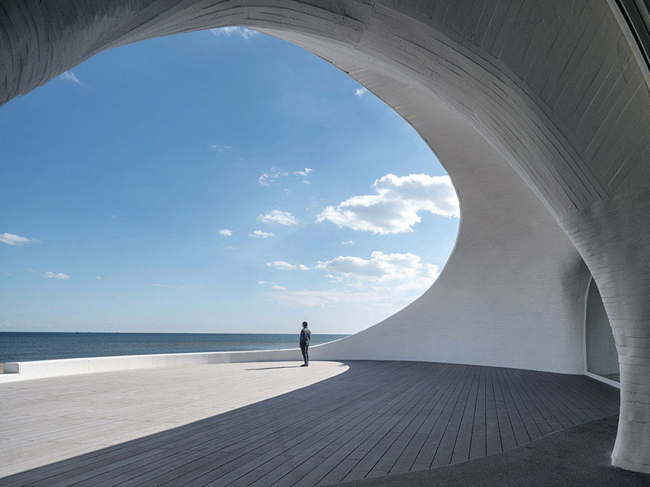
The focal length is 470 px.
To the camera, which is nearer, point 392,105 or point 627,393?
point 627,393

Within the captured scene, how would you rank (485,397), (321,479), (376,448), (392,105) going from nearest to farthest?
1. (321,479)
2. (376,448)
3. (485,397)
4. (392,105)

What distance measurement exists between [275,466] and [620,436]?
3.08 metres

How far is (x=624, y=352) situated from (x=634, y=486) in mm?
1146

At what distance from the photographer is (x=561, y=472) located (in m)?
3.90

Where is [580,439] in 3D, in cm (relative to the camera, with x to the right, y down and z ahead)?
(272, 208, 501)

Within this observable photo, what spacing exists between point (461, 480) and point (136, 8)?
385cm

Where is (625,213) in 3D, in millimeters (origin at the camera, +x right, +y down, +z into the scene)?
(2675, -265, 4197)

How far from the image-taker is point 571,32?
12.6ft

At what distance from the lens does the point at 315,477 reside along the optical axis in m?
3.72

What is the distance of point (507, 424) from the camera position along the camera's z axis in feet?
18.7

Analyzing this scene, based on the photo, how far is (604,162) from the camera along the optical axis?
424cm

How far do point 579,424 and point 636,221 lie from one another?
2899mm

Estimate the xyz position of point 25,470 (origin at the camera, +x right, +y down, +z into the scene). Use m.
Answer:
(-2.43, 1.84, 3.83)

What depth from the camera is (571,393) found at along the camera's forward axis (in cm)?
846

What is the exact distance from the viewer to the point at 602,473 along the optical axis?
12.8 ft

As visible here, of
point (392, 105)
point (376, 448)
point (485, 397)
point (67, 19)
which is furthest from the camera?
point (392, 105)

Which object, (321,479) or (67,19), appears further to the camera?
(321,479)

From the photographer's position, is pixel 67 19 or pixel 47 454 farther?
pixel 47 454

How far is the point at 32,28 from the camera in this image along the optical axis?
71.3 inches

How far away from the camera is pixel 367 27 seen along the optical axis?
4.04 meters

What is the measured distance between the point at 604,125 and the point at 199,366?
1159 centimetres

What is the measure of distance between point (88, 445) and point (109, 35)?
3930mm
